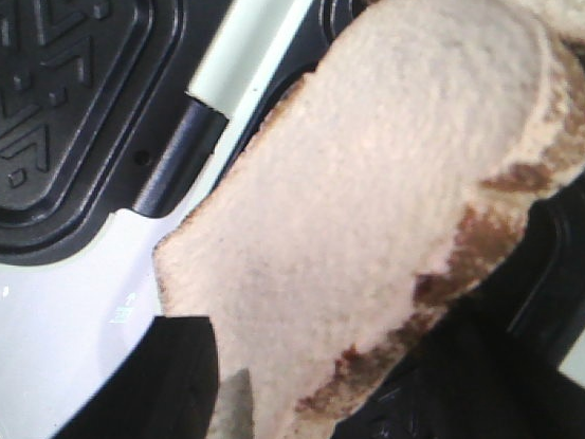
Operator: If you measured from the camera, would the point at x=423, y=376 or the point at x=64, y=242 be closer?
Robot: the point at x=423, y=376
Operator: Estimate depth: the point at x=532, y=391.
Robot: around 3.3 in
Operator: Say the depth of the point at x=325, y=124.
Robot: around 5.8 in
